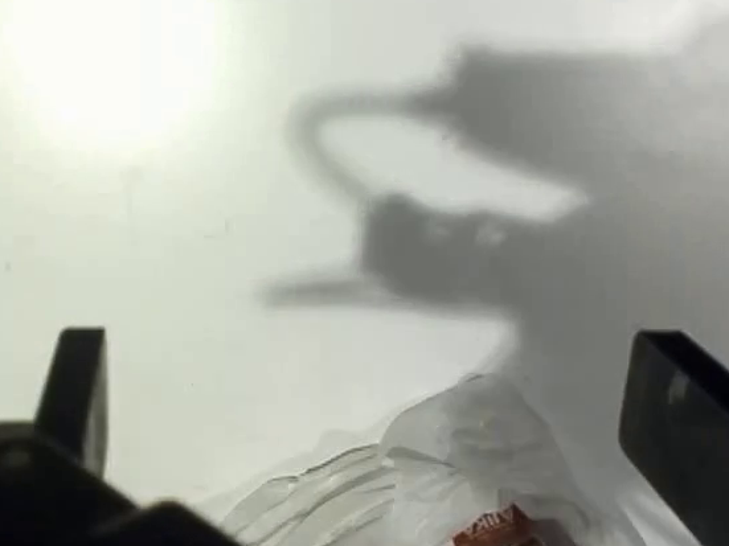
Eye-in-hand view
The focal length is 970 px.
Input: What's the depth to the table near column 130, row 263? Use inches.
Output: 21.2 in.
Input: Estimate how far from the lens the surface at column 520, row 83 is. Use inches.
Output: 21.0 in.
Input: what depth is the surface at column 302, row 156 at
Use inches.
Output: 21.0 in.
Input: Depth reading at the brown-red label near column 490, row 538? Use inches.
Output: 20.1 in.
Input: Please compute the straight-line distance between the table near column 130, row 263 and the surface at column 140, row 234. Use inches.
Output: 0.7 in.
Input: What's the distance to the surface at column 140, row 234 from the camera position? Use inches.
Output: 21.0 in.
